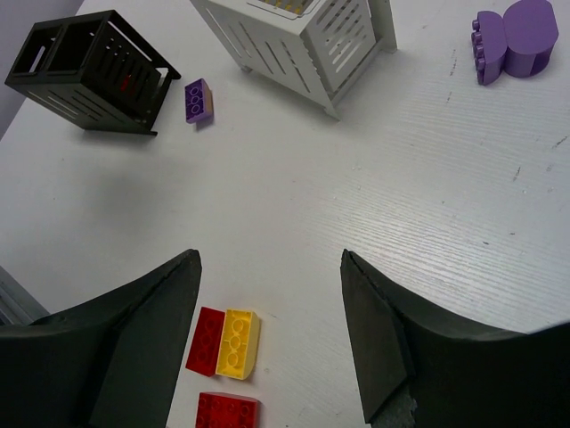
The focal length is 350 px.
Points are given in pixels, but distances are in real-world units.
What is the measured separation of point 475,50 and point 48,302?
0.64m

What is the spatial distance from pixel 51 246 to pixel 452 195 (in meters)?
0.58

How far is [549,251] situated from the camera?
280mm

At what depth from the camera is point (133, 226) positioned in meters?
0.49

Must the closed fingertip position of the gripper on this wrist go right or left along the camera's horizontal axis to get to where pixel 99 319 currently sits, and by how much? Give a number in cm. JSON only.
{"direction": "left", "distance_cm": 3.4}

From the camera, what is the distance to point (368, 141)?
0.38 metres

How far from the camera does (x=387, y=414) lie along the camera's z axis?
0.09m

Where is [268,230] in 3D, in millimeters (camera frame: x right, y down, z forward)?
(-19, 13, 395)

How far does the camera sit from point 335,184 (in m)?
0.38

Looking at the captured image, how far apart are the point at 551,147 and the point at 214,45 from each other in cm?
46.4

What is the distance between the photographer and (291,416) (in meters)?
0.32

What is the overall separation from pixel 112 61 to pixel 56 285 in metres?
0.33

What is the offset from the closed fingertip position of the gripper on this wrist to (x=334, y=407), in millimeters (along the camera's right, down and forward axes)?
(50, 151, 159)

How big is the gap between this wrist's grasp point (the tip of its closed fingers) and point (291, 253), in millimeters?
225

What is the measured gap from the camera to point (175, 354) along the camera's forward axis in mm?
117

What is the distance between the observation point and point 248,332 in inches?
13.47

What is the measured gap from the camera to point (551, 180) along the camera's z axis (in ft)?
0.97

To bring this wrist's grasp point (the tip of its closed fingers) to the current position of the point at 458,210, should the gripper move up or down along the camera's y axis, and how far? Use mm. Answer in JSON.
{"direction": "up", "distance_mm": 24}

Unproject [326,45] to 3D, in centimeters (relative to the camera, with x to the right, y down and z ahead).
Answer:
(3.9, -16.4, 32.6)

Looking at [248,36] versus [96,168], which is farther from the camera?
[96,168]

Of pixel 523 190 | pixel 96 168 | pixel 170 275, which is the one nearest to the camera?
pixel 170 275

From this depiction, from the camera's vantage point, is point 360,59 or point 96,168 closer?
point 360,59

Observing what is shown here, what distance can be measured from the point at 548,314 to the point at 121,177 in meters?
0.54

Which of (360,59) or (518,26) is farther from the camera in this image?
(360,59)

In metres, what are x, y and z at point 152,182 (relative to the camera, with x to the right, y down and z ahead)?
(-0.190, -0.053, 0.498)

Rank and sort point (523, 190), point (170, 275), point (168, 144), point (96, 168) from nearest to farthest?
point (170, 275) < point (523, 190) < point (168, 144) < point (96, 168)

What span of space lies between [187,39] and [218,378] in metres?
0.51
